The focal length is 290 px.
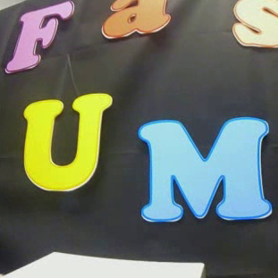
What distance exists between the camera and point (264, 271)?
618mm

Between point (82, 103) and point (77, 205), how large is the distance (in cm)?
33.5

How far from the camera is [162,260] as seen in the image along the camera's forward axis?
2.333ft

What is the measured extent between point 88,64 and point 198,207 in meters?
0.594

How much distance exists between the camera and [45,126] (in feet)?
2.889

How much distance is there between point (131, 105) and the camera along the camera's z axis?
820 millimetres

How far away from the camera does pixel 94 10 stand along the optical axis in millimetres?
942

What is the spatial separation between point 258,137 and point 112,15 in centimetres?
67.4

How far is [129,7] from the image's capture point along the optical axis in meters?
0.905

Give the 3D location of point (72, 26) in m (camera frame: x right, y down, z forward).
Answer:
(-0.269, -0.450, 0.946)

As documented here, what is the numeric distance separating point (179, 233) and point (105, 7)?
874mm

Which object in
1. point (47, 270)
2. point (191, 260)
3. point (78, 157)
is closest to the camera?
point (47, 270)

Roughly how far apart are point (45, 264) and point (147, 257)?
285 mm

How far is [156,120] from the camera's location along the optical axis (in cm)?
79.3

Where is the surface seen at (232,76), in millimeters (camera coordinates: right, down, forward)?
(254, -205, 761)

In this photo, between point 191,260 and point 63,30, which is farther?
point 63,30

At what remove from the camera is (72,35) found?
0.936 metres

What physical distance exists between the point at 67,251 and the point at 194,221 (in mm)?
405

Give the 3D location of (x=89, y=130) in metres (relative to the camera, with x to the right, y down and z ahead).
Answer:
(-0.146, -0.028, 0.834)

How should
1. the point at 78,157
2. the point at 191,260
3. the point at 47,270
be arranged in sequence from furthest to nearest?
the point at 78,157, the point at 191,260, the point at 47,270

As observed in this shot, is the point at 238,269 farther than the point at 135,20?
No

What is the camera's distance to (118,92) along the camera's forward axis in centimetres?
83.7
